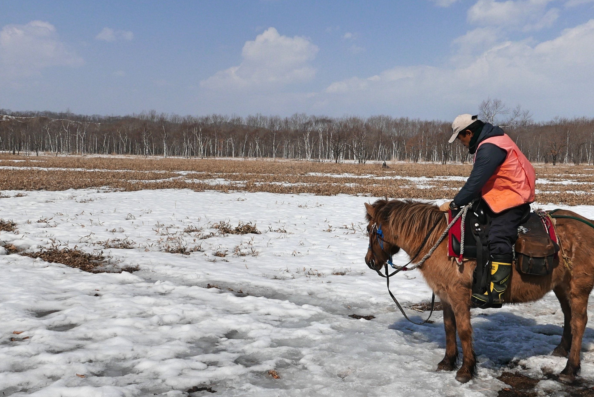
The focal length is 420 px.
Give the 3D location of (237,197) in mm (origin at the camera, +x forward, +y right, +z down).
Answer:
(22930, -3198, -1)

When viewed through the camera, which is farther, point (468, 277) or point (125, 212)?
point (125, 212)

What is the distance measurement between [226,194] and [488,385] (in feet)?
68.1

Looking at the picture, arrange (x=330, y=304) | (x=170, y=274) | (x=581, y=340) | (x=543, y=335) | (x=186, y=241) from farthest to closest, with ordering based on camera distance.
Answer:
(x=186, y=241)
(x=170, y=274)
(x=330, y=304)
(x=543, y=335)
(x=581, y=340)

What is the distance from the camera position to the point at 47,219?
14988 mm

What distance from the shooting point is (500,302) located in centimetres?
488

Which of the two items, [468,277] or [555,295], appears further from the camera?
[555,295]

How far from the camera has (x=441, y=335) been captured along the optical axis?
6192 millimetres

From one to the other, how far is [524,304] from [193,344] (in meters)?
6.02

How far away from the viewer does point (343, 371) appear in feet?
16.3

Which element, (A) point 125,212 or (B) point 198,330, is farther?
(A) point 125,212

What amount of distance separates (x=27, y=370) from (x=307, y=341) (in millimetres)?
3363

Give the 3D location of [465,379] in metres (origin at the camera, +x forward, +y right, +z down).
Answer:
(4.65, 1.96, 2.10)

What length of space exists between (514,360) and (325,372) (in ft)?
8.31

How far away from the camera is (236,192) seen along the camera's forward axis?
25.6 m

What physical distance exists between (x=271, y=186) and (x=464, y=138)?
24271 mm

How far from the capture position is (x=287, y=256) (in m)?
11.1

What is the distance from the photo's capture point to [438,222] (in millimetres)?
5199

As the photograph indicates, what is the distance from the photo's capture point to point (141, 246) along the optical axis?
1174 centimetres

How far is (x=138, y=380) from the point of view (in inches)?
187

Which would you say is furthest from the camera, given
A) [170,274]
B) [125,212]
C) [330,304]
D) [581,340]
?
[125,212]

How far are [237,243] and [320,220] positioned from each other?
4.82 meters

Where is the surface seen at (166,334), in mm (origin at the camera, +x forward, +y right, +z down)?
(6064, -1856, 1965)
